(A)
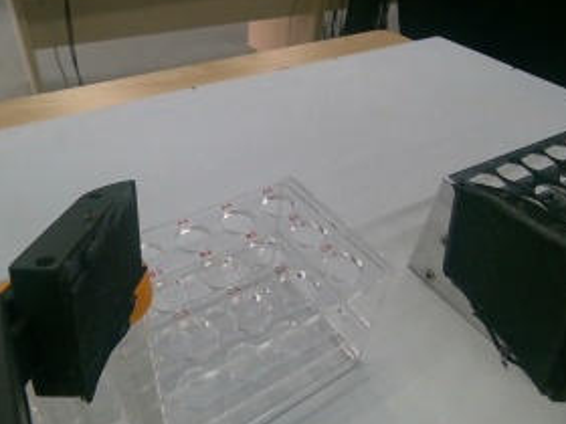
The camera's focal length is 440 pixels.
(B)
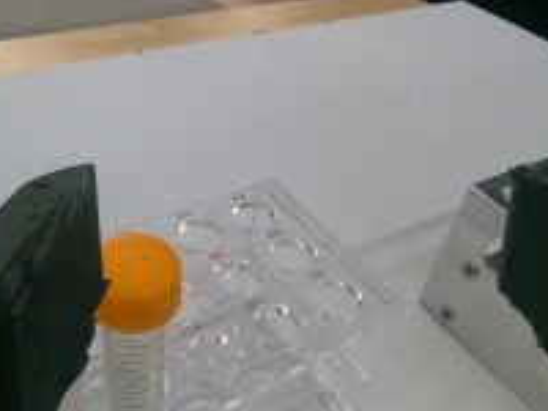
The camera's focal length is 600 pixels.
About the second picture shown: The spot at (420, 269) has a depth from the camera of 32.0 centimetres.
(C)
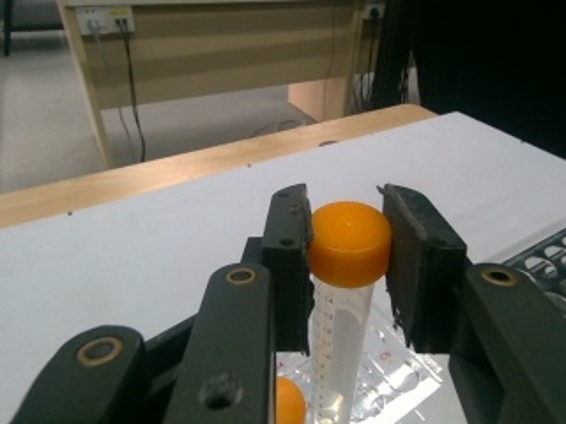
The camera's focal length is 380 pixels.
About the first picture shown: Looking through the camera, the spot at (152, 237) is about 19.7 centimetres away.
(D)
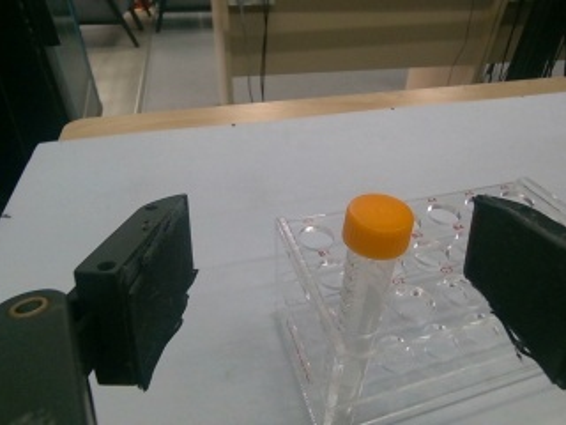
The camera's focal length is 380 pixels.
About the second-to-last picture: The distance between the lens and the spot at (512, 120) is 118.3 centimetres.
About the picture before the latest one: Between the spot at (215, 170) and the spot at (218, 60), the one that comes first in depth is the spot at (215, 170).
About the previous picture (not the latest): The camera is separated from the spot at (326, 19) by 162.8 centimetres.
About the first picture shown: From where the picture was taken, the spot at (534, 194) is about 24.3 centimetres away.
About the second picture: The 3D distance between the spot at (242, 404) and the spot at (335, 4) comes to 57.8 centimetres.
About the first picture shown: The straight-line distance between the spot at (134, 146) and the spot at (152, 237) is 20.2 centimetres.
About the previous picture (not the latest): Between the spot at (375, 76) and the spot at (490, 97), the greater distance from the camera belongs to the spot at (375, 76).
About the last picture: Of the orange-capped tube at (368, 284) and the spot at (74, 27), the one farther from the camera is the spot at (74, 27).
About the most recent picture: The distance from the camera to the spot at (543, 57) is 137.8 centimetres.
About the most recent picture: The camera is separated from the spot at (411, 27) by 155.4 centimetres.
